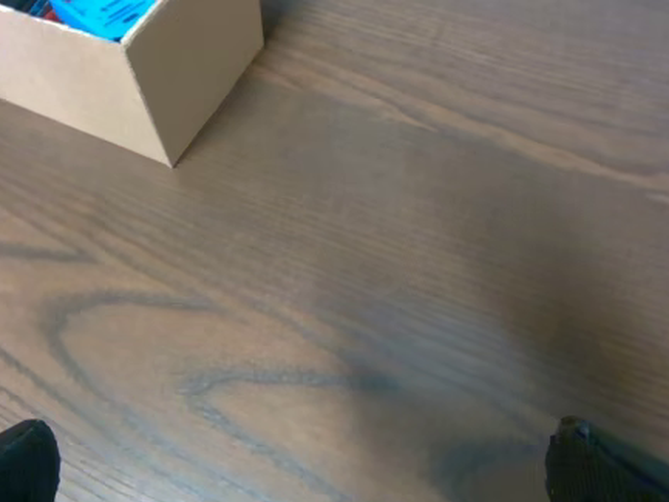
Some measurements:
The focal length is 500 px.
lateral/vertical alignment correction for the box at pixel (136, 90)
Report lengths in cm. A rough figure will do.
left by 9 and up by 5
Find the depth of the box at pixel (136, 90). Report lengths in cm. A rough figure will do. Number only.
28
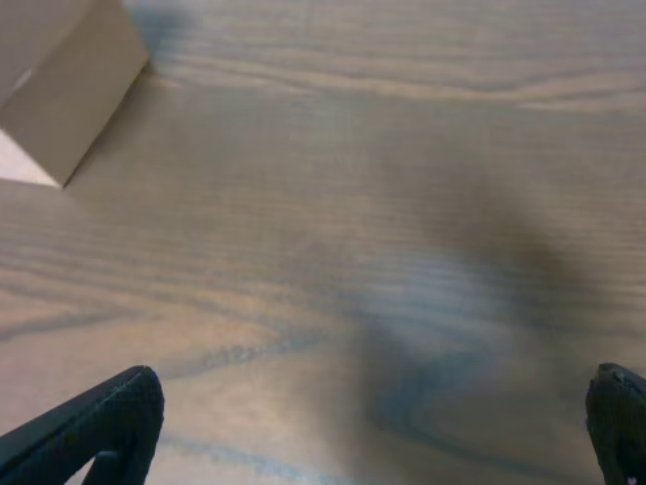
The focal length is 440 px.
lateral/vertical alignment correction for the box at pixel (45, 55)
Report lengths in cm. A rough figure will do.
left by 19 and up by 6
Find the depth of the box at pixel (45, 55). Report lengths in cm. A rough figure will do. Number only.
25
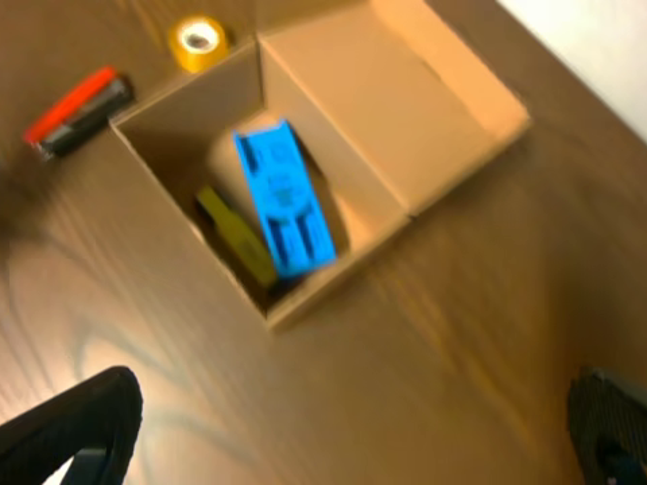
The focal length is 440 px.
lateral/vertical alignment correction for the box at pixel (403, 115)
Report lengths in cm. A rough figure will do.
right by 4 and up by 1
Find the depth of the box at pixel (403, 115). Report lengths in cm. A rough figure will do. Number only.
37
